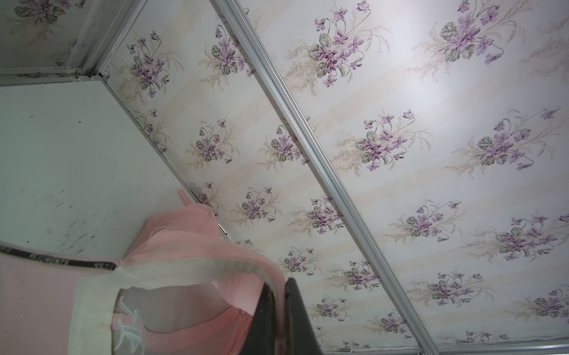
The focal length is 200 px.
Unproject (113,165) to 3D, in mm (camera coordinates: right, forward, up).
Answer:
(-378, 450, 20)

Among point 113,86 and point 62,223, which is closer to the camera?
point 62,223

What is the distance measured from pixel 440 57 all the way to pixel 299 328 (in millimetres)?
482

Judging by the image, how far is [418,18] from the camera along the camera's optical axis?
13.69 inches

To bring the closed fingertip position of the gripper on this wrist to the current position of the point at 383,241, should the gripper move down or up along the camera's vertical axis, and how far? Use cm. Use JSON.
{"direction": "down", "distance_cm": 12.3}

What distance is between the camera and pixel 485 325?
56.8 centimetres

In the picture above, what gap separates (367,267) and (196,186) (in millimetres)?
576

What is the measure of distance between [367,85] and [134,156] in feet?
1.862

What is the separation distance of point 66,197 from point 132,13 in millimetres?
388

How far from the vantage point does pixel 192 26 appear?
43.8 centimetres

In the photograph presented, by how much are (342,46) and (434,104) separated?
213 mm

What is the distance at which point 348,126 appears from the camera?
0.454m

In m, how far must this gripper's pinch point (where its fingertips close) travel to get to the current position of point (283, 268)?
0.655

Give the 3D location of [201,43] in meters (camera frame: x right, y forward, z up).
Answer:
(-0.178, 0.450, 0.278)

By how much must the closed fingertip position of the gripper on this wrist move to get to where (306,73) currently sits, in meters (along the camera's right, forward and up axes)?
(0.055, 0.333, 0.254)

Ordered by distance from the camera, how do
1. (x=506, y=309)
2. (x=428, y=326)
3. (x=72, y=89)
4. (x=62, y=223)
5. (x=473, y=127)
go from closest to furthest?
(x=62, y=223) < (x=473, y=127) < (x=72, y=89) < (x=506, y=309) < (x=428, y=326)

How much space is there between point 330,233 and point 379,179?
0.679 feet

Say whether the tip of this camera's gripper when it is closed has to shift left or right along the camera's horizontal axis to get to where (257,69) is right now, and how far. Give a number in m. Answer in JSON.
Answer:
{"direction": "left", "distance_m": 0.048}

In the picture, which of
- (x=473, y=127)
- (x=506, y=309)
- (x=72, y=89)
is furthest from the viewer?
(x=506, y=309)

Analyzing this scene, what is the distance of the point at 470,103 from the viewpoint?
0.381 meters

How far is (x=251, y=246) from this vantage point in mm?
679

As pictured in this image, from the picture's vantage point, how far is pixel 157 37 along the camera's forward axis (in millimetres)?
465

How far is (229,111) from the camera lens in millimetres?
505

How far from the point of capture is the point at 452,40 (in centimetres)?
35.0

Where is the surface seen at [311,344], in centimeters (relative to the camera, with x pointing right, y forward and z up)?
(0.9, 5.9, -4.7)

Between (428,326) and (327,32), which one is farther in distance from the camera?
(428,326)
